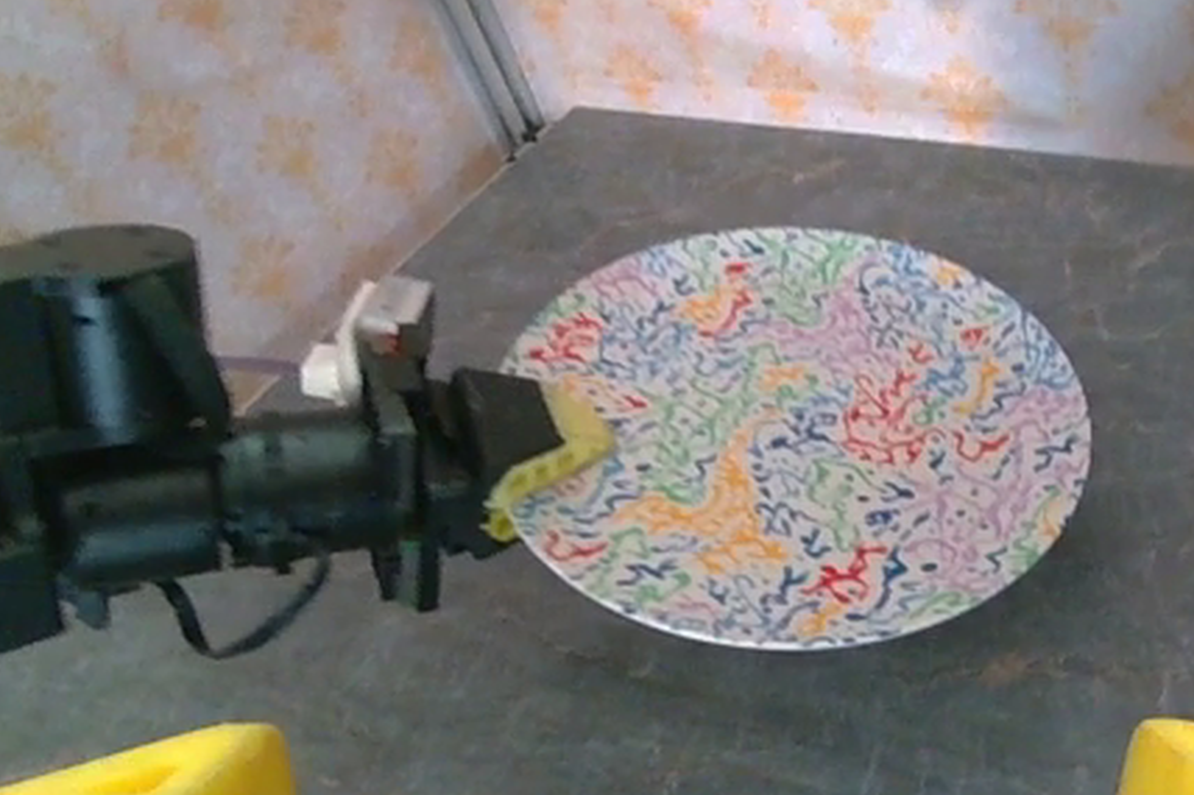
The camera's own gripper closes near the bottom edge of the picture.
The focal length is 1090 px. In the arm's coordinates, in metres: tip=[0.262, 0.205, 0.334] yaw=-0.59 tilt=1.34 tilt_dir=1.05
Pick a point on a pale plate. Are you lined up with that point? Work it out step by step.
Pale plate: pixel (849, 456)
Spot straight below the gripper: below the image
Error right in the image ≈ -0.012 m
Error up in the image ≈ 0.268 m
Image right, in the arm's axes = (cos(yaw), sin(yaw)) = (cos(-0.59), sin(-0.59)) = (0.831, -0.556)
Image up, in the arm's axes = (-sin(yaw), cos(yaw)) = (0.556, 0.831)
Move = error right * image right + error up * image up = -0.012 * (0.831, -0.556) + 0.268 * (0.556, 0.831) = (0.139, 0.229) m
New position = tip + move = (0.262, 0.205) + (0.139, 0.229) = (0.401, 0.434) m
Distance to move = sqrt(0.139^2 + 0.229^2) = 0.268 m
Lined up (within 0.02 m)? 0.268 >= 0.02, so no
